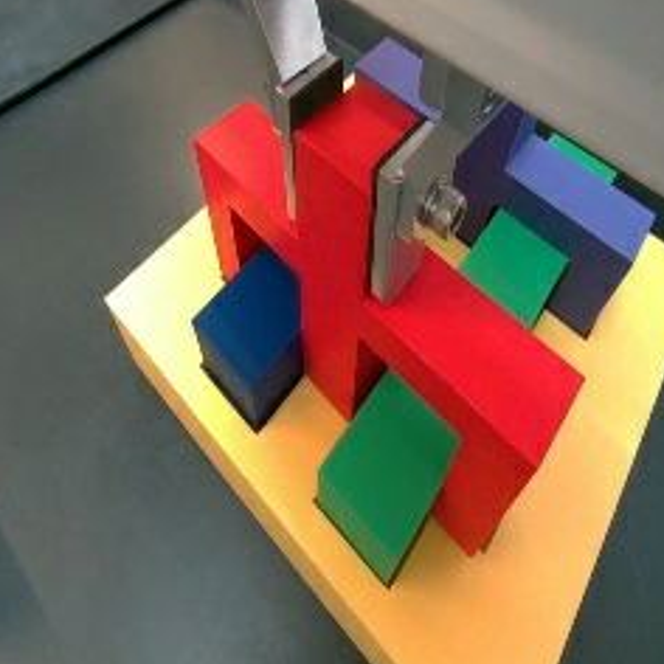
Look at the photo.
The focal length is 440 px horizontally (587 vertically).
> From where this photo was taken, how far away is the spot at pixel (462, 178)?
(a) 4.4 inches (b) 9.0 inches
b
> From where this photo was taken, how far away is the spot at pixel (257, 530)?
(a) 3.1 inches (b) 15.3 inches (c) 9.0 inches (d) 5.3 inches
c
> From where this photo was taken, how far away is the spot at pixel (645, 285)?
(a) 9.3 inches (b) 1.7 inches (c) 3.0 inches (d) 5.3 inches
a
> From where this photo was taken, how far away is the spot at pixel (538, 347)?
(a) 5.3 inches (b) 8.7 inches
a
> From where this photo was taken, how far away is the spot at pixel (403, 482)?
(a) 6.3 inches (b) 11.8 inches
a
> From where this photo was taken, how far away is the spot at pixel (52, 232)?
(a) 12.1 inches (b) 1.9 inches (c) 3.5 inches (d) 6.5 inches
a
